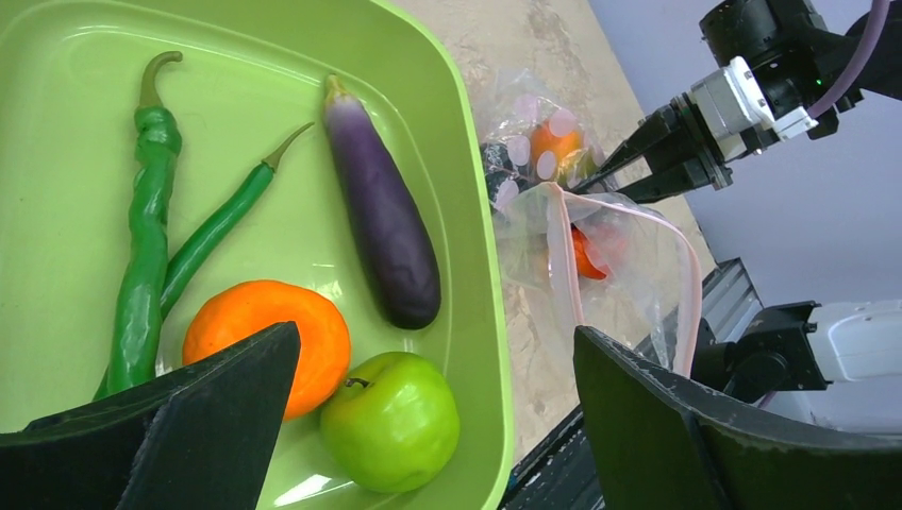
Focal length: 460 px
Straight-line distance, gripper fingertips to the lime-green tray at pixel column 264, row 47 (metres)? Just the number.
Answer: 0.293
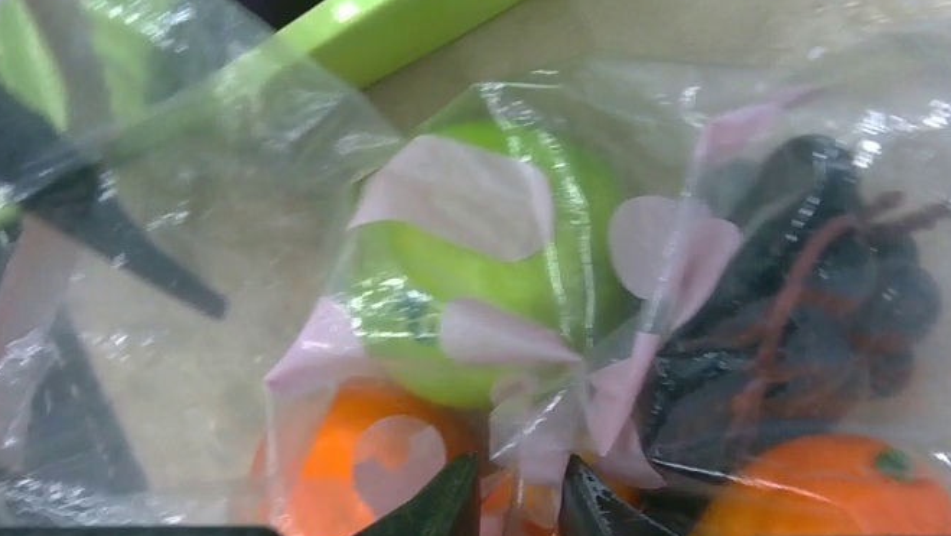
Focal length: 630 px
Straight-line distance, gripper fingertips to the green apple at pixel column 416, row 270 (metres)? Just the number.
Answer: 0.051
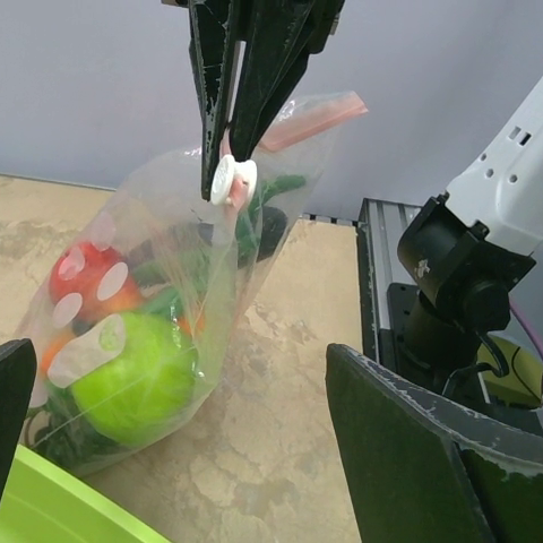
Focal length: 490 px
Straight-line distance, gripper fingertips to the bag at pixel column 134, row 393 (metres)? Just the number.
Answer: 0.125
